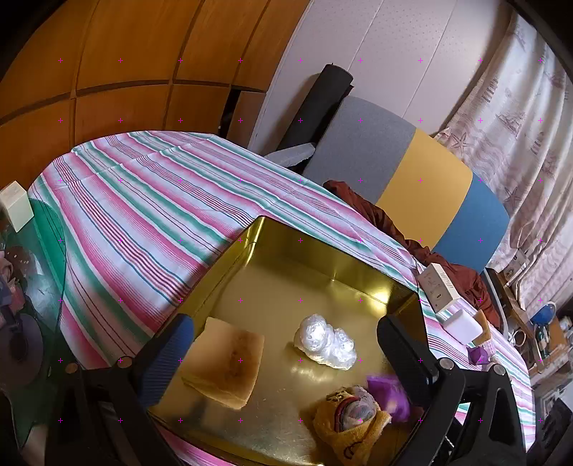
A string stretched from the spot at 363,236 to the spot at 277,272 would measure 24.7 centimetres.
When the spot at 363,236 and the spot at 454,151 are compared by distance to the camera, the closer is the spot at 363,236.
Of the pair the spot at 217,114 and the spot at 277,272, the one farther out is the spot at 217,114.
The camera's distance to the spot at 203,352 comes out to 15.5 centimetres.
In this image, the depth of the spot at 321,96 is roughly 92.6 centimetres.
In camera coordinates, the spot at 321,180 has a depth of 101.6 centimetres.
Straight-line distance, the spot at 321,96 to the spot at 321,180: 46.8 centimetres.
